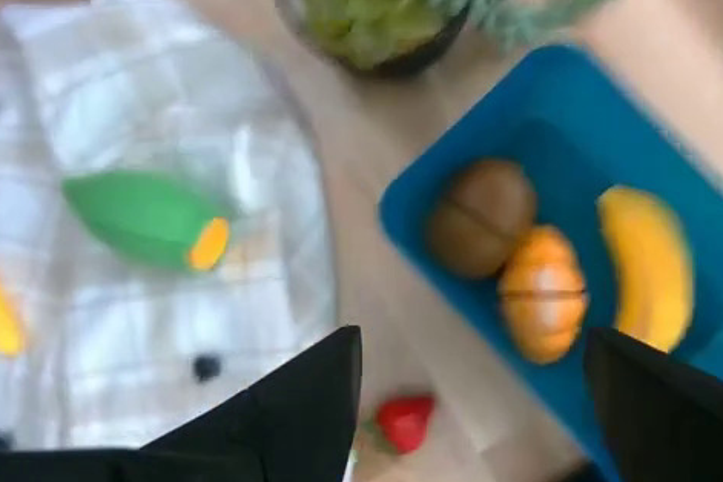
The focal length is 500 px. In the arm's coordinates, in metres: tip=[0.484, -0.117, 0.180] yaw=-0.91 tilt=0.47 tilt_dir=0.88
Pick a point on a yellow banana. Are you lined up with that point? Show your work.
Yellow banana: pixel (648, 267)
Where the gripper would land: (483, 322)
Offset right in the image ≈ 0.083 m
Offset up in the image ≈ 0.029 m
Image right, in the arm's axes = (cos(yaw), sin(yaw)) = (cos(-0.91), sin(-0.91)) = (0.614, -0.790)
Image up, in the arm's axes = (-sin(yaw), cos(yaw)) = (0.790, 0.614)
Move = offset right × image right + offset up × image up = 0.083 × (0.614, -0.790) + 0.029 × (0.790, 0.614) = (0.074, -0.048) m
Target = tip + move = (0.484, -0.117) + (0.074, -0.048) = (0.558, -0.165) m
Distance to move = √(0.074² + (-0.048)²) = 0.088 m
Lined up (within 0.02 m)? 0.088 ≥ 0.02, so no
